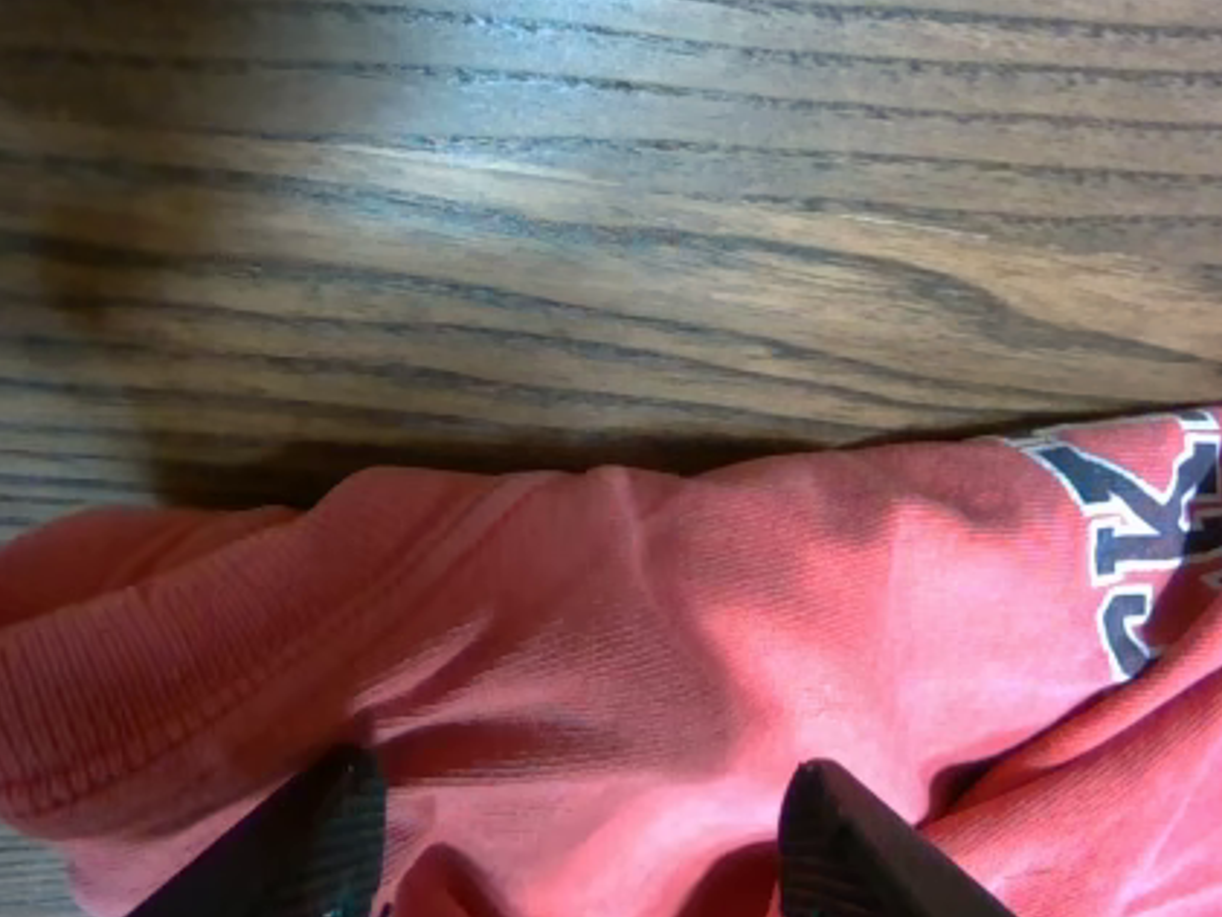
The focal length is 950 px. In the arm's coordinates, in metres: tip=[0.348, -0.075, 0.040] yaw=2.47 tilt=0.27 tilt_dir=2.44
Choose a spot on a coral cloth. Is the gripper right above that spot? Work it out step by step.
Coral cloth: pixel (1130, 634)
Where the gripper would land: (554, 719)
Offset right in the picture ≈ 0.094 m
Offset up in the picture ≈ -0.016 m (measured in the arm's xy plane; from this camera angle, the point appears above the landing spot)
Picture right, in the arm's axes = (cos(yaw), sin(yaw)) = (cos(2.47), sin(2.47)) = (-0.783, 0.622)
Picture up, in the arm's axes = (-sin(yaw), cos(yaw)) = (-0.622, -0.783)
Move = offset right × picture right + offset up × picture up = 0.094 × (-0.783, 0.622) + (-0.016) × (-0.622, -0.783) = (-0.064, 0.071) m
New position = tip + move = (0.348, -0.075) + (-0.064, 0.071) = (0.284, -0.004) m
Distance to move = √((-0.064)² + 0.071²) = 0.096 m
Lined up (within 0.02 m)? 0.096 ≥ 0.02, so no
